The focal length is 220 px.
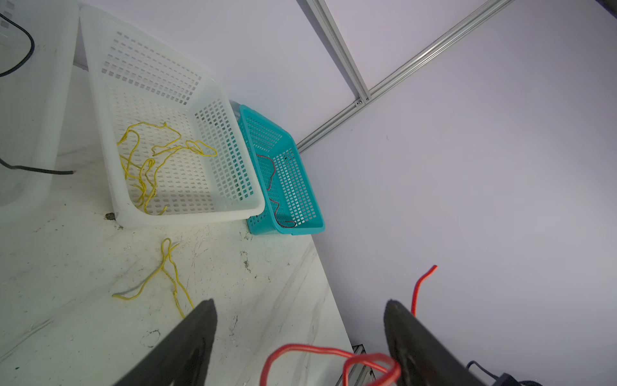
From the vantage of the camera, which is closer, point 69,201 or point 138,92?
point 69,201

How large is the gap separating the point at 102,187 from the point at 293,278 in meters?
0.46

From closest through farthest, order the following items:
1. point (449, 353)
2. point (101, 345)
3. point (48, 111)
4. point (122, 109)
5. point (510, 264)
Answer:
point (449, 353) < point (48, 111) < point (101, 345) < point (122, 109) < point (510, 264)

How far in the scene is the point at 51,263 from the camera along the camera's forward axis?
0.26m

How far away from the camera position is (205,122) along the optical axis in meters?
0.54

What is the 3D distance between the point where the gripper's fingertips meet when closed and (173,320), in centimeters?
33.5

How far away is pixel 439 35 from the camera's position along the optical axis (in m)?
0.68

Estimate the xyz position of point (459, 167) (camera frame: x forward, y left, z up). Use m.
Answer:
(0.656, -0.474, 0.064)

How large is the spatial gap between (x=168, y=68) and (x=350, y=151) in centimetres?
61.1

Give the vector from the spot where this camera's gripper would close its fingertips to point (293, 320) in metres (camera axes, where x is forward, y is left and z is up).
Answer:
(0.441, 0.022, -0.248)

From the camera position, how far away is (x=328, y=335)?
621mm

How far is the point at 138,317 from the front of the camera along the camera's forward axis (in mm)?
299

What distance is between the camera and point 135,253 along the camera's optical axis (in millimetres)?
328

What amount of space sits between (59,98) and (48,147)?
64 millimetres

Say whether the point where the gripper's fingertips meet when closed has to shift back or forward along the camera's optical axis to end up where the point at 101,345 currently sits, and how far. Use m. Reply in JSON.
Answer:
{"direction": "forward", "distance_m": 0.164}

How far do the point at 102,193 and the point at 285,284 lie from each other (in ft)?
1.38

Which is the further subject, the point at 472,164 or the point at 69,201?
the point at 472,164

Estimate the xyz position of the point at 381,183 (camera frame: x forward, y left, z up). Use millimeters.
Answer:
(768, -278, 22)

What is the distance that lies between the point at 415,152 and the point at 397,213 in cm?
19.8

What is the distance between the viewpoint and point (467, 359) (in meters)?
0.61

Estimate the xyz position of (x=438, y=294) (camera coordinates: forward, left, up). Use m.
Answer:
(0.658, -0.411, -0.295)

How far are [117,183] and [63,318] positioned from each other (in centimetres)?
15.3

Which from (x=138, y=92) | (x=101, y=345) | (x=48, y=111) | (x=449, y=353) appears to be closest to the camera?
(x=449, y=353)

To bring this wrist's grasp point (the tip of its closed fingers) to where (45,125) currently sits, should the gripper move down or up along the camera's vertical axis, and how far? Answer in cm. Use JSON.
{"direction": "up", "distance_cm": 11.1}

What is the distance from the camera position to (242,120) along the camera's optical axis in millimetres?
556

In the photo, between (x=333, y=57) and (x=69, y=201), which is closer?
(x=69, y=201)

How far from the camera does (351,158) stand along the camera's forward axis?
83.4 centimetres
